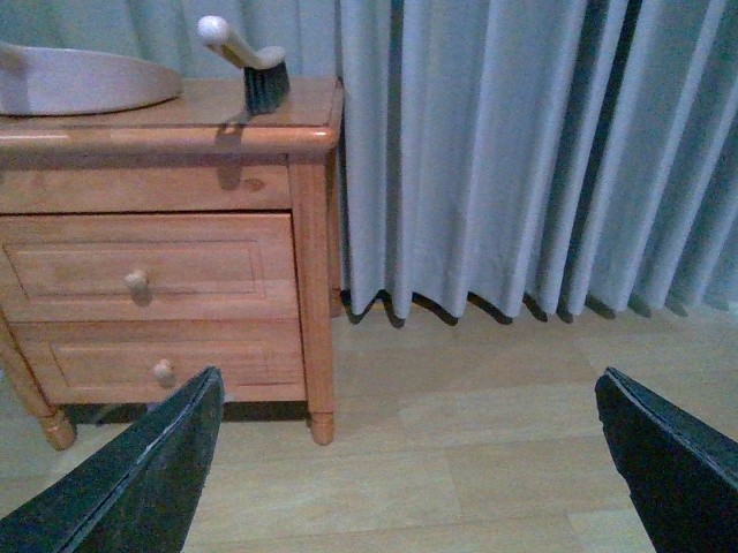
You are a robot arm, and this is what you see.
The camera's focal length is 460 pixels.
The z-distance from the camera to pixel (430, 270) is 93.2 cm.
The distance between the lens and pixel (269, 259) is 55.2 cm.
In this image, the depth of the floor @ (461, 461) is roughly 73.9 cm.
Between pixel (253, 175) and pixel (208, 316), the one that lies farther from the camera is pixel (208, 316).
The segment joining the floor @ (461, 461) and pixel (608, 258) has a length of 51.4 cm.
The scene depth at pixel (608, 258) is 93.0 cm.
Measured from the camera, the farther of pixel (118, 372) and pixel (421, 80) is pixel (421, 80).
